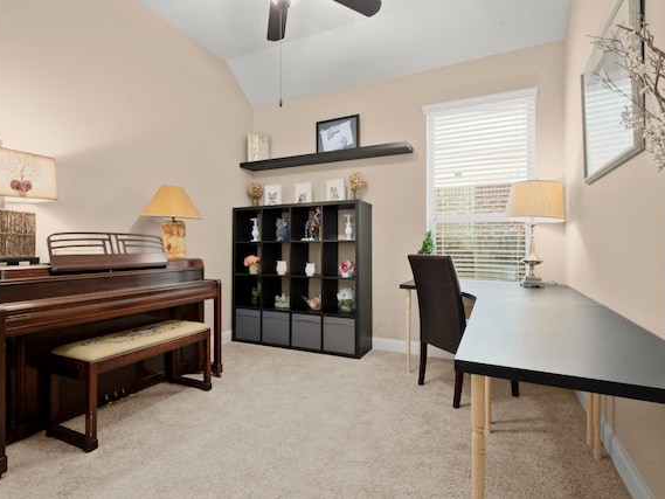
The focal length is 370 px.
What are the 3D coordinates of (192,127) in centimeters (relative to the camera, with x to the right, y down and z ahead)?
(-134, -116, 349)

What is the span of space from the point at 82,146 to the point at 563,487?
11.1 feet

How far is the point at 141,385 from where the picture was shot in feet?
8.33

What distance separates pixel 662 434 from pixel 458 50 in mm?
3117

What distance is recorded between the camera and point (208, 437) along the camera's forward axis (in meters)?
1.94

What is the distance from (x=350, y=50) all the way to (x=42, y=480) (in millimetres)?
3781

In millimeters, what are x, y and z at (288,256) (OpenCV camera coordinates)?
(-493, 76, 4047)

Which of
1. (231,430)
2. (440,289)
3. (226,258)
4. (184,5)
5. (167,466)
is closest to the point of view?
(167,466)

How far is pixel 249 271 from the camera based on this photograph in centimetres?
394

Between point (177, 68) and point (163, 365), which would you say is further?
point (177, 68)

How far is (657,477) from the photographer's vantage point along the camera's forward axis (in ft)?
4.40

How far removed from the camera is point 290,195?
4075 mm

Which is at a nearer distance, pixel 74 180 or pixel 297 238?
pixel 74 180

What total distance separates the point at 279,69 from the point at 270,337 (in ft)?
9.10

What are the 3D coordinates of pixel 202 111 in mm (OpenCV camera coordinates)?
(-1284, -1362, 3604)

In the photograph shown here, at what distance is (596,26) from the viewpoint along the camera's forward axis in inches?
82.0

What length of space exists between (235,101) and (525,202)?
10.2 feet

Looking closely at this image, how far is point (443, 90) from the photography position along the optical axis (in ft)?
11.3

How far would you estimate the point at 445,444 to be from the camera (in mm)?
1912

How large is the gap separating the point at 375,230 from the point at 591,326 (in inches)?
94.5

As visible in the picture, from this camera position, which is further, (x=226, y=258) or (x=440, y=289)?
(x=226, y=258)

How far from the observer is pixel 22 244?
1890mm

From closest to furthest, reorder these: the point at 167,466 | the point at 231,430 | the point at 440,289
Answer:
1. the point at 167,466
2. the point at 231,430
3. the point at 440,289
